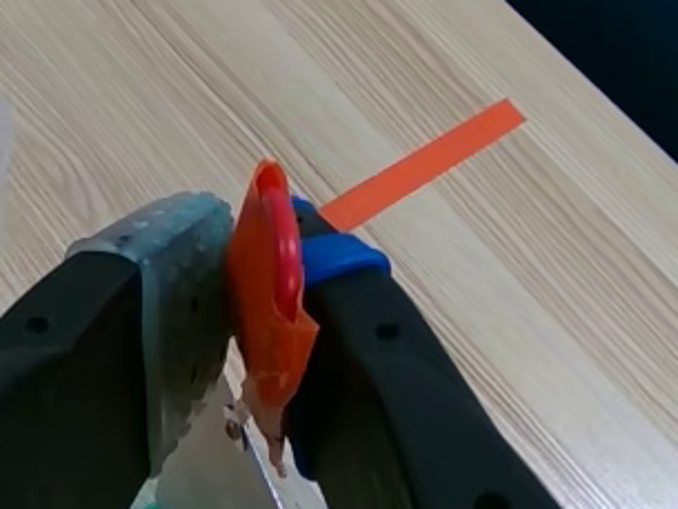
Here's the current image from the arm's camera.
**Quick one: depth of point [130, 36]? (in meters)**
0.491 m

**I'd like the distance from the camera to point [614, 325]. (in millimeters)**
472 mm

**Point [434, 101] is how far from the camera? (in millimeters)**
519 mm

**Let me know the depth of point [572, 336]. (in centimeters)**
46.3 cm

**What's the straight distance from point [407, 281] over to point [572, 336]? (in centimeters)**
9.2 cm

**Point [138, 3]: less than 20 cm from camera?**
No

